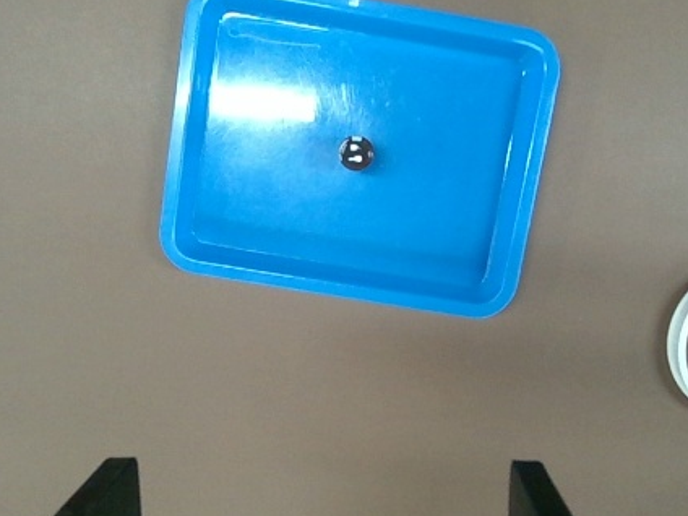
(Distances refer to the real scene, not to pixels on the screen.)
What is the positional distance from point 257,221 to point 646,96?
15.21 inches

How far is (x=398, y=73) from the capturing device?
0.579 metres

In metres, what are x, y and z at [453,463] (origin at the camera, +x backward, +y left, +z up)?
(-0.640, -0.113, -0.210)

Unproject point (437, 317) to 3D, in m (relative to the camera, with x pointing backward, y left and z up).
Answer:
(-0.616, -0.092, -0.058)

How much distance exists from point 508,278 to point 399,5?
10.31 inches

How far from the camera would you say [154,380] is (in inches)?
24.80

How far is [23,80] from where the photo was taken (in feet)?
1.924

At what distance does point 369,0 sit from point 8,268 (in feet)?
1.385

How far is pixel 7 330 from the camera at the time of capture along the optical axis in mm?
624

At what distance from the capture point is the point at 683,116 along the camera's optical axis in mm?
582

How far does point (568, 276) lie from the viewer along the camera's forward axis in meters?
0.608

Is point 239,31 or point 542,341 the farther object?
point 542,341

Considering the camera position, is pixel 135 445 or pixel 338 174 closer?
pixel 338 174

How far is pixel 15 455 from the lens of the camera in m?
0.645

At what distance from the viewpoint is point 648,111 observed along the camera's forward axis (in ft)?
1.911

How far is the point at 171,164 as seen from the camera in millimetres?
575

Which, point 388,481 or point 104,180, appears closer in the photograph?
point 104,180

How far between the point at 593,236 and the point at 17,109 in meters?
0.558

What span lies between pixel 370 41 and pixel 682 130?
1.008 ft

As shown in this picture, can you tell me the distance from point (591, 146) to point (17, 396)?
0.614 meters

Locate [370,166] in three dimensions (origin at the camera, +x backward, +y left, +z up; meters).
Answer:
(-0.593, -0.026, 0.086)
